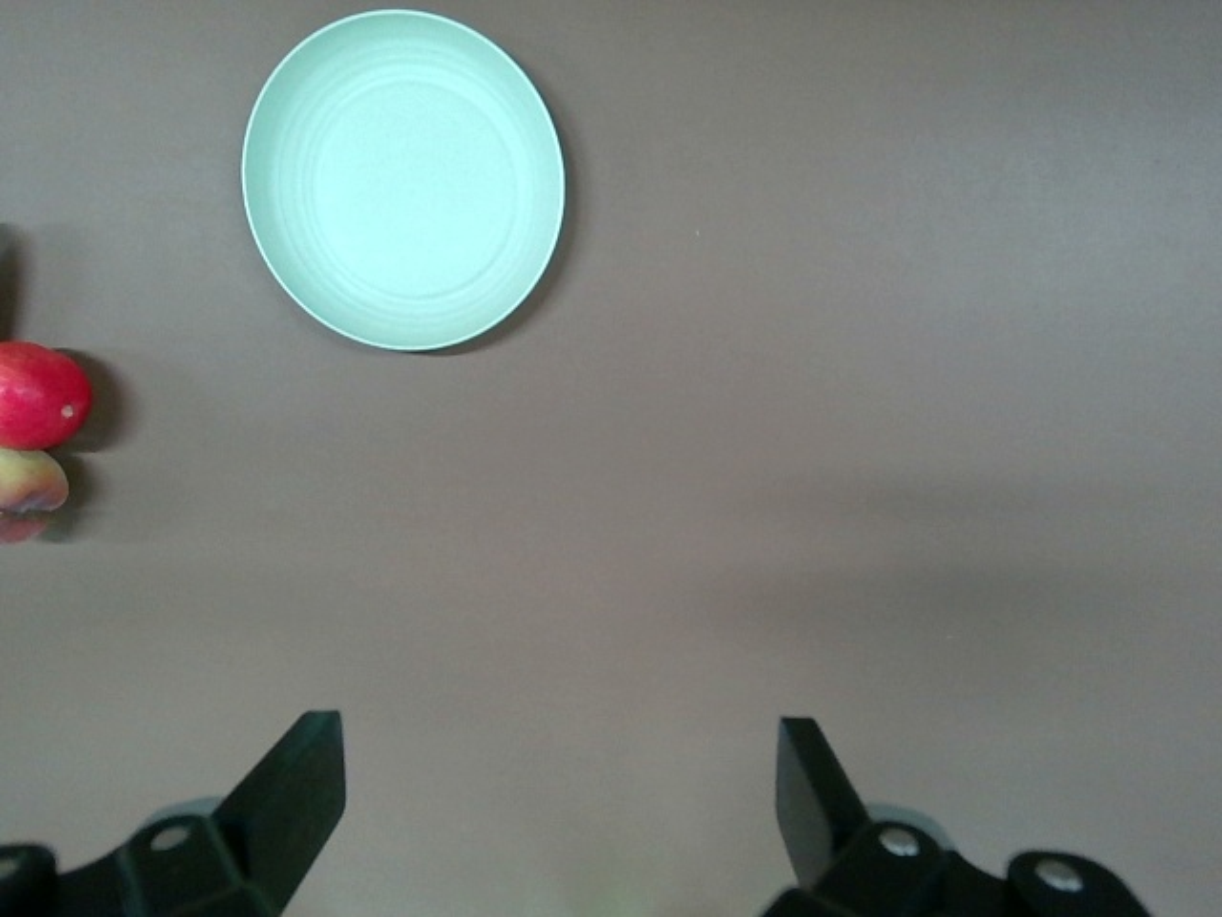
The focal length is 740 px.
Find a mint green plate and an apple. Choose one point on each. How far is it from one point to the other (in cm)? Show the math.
Mint green plate: pixel (405, 163), depth ≈ 53.2 cm
Apple: pixel (44, 383), depth ≈ 52.0 cm
Gap in the image plane ≈ 30.0 cm
Depth gap = 53.2 − 52.0 = 1.2 cm
Straight-line distance = √(gap in the image plane² + depth gap²) = √(30.0² + 1.2²) = 30.0 cm
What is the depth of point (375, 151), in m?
0.530
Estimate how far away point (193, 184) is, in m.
0.541
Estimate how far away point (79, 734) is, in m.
0.631
